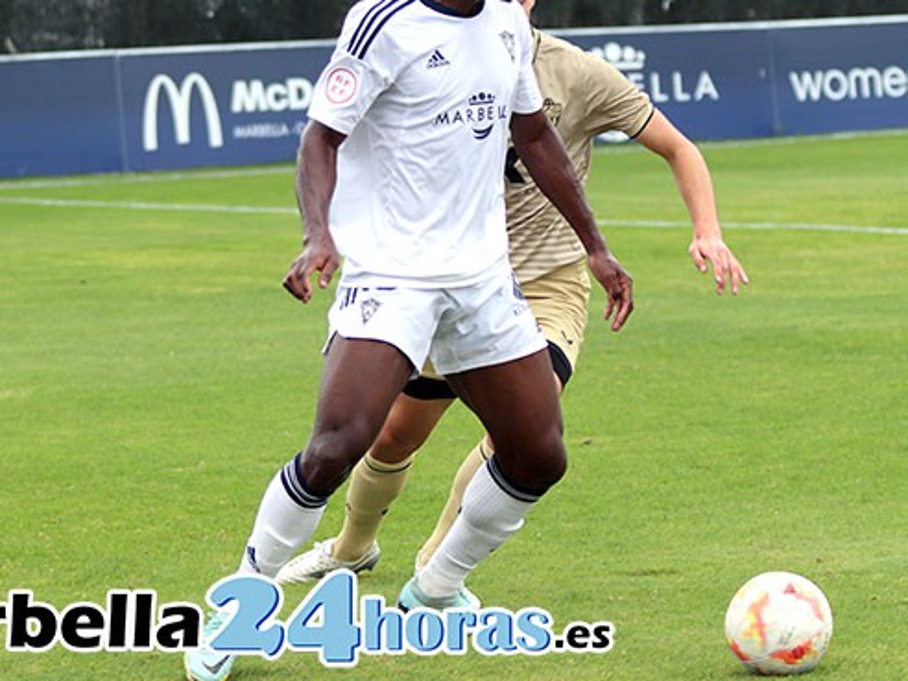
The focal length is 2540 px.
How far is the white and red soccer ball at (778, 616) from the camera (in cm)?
655.9
